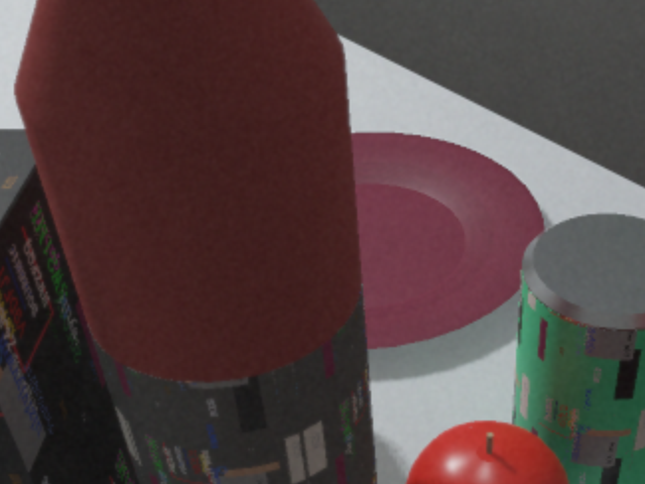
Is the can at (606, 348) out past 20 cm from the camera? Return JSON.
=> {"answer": true}
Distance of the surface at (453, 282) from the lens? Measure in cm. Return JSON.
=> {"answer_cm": 54.9}
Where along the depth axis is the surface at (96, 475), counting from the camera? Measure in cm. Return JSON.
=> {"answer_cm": 37.9}
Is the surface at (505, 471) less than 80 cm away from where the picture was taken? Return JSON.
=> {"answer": true}
